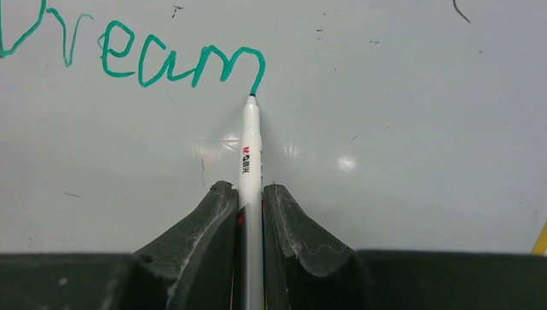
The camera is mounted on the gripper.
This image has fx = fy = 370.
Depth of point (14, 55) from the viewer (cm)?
The z-distance from the camera to point (14, 55) is 20.3 cm.

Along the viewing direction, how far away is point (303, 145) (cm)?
In this image, the depth of point (303, 145) is roughly 20.1 cm.

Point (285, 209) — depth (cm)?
Point (285, 209) sits 10.9 cm from the camera.

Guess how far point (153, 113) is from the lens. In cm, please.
The depth of point (153, 113) is 20.6 cm.

